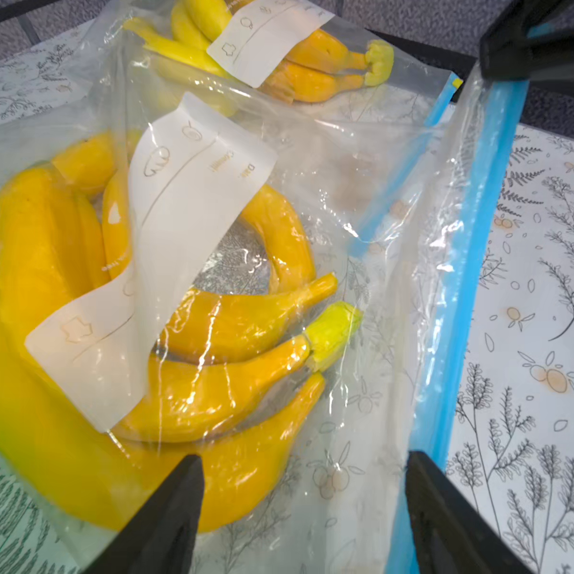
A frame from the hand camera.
### Could you tell me how far to the left or right the blue zip strip located at 478,237 is from the fingers?
Right by 61 millimetres.

### How far is it, along the gripper's heading, from the fingertips to the blue zip strip located at 478,237?
44 millimetres.

### For the gripper to line up with the blue zip strip located at 478,237, what vertical move in the gripper's frame is needed?
Up by 51 millimetres.

